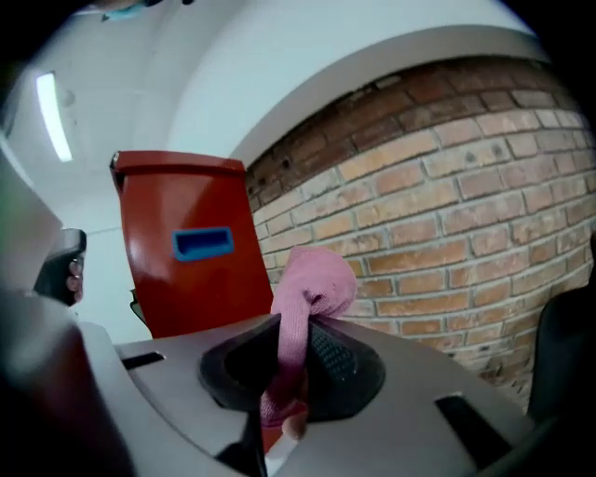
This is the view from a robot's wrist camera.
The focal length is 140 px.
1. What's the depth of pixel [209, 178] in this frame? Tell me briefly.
Roughly 17.9cm from the viewpoint.
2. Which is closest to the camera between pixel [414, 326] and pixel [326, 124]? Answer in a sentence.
Pixel [414, 326] is closer to the camera.
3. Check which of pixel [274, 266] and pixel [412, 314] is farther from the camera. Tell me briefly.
Farther: pixel [274, 266]
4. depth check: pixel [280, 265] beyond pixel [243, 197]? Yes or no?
yes
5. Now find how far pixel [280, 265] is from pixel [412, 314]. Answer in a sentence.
The distance is about 42.3cm.
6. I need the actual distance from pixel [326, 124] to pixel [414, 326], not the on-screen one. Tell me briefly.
Straight line: 57.5cm.
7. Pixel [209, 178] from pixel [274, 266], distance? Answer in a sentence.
The distance is about 39.3cm.
